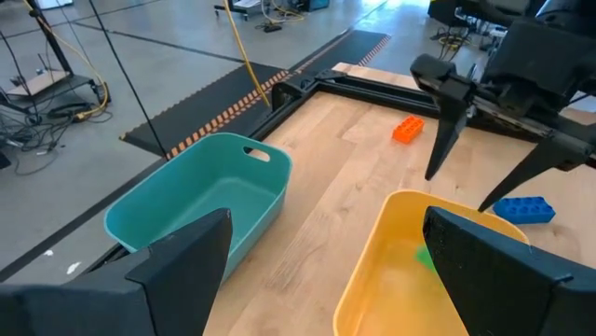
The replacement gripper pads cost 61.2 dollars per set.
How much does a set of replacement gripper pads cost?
A set costs 61.2 dollars.
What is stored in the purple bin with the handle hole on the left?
The bin on the left is teal, not purple, and I can't see anything in it.
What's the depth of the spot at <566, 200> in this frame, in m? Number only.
0.44
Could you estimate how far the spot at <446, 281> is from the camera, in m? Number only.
0.09
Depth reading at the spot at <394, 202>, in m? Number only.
0.34
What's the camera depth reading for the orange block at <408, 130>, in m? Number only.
0.55
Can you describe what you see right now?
I see a wooden tabletop with a teal bin, a yellow bin with something green inside, an orange block and a blue block, with another black robotic gripper on the right and a workshop floor behind.
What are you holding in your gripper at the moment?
Nothing, as far as I can see.
